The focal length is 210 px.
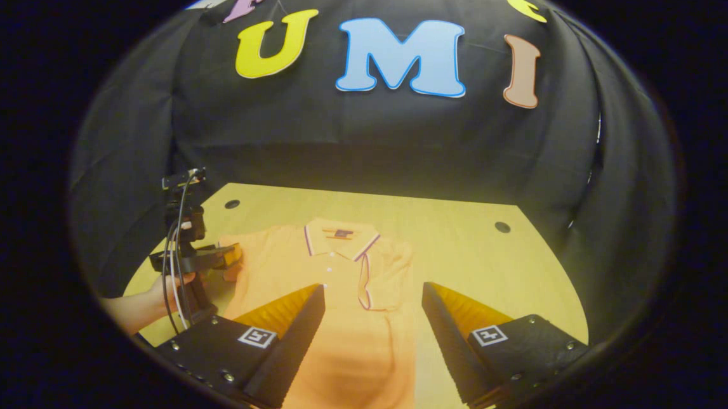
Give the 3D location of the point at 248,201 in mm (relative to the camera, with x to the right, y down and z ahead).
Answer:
(-367, -10, 570)

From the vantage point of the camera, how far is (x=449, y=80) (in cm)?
42.0

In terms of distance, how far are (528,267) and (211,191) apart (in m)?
1.163

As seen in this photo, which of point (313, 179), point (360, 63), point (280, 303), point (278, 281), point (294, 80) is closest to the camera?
point (280, 303)

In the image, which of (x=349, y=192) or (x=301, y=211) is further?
(x=349, y=192)

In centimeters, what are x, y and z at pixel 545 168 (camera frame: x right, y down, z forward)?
(61.8, -13.8, 47.3)

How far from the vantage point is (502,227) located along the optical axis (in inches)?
19.05

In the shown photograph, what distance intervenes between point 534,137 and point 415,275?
620 millimetres

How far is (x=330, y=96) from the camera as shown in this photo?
1.611ft

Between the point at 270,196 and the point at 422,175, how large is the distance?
0.486 m

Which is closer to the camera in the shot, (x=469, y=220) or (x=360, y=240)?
(x=360, y=240)

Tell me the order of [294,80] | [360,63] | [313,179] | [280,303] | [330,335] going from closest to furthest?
[280,303]
[330,335]
[360,63]
[294,80]
[313,179]

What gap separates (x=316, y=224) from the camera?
0.480 meters

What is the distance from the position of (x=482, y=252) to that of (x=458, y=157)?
1.047 feet

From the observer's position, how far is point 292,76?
46.1cm

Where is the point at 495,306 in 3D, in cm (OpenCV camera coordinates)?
(24.5, 22.2, 27.7)

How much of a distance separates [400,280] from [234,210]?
1.660 ft

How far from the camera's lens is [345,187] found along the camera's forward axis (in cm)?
64.6

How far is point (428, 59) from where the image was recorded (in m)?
0.391

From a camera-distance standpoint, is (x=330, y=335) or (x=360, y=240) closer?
(x=330, y=335)

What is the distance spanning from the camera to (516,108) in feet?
1.366

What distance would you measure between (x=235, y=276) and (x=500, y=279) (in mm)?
547

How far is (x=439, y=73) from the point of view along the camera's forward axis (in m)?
0.412
